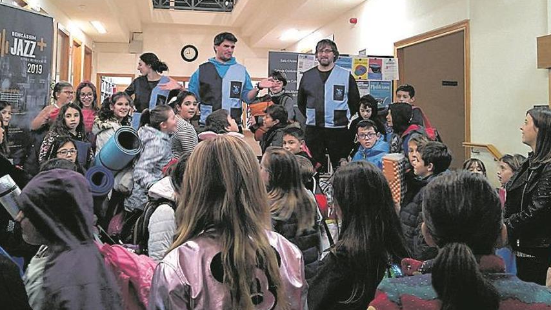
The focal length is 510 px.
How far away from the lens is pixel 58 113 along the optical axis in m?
4.08

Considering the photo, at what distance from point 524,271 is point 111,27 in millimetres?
10320

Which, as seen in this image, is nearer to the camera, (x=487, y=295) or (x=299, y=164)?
(x=487, y=295)

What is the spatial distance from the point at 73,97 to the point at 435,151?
3495 millimetres

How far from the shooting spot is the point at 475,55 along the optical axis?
597 centimetres

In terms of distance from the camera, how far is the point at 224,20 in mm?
13368

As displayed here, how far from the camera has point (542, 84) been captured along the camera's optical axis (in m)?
4.96

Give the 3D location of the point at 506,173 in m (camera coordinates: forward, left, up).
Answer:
(4.21, -1.90, -0.15)

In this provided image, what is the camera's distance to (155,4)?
12.5 metres

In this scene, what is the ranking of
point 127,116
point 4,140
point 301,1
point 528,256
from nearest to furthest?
1. point 528,256
2. point 4,140
3. point 127,116
4. point 301,1

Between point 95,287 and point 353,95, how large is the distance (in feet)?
14.0

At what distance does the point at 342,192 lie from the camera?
6.27 ft

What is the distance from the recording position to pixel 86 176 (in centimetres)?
314

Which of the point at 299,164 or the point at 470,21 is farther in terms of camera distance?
the point at 470,21

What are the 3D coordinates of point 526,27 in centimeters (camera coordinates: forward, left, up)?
(516, -251, 128)

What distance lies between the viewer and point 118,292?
62.3 inches

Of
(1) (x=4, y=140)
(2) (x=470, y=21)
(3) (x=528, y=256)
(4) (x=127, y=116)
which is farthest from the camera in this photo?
(2) (x=470, y=21)

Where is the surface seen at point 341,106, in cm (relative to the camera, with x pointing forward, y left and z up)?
(536, -69, 51)

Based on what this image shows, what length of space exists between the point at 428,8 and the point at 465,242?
20.6 feet

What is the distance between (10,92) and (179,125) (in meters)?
1.68

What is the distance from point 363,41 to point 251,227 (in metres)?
8.09

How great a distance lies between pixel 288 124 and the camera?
4802 mm

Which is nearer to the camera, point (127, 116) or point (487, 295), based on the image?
point (487, 295)
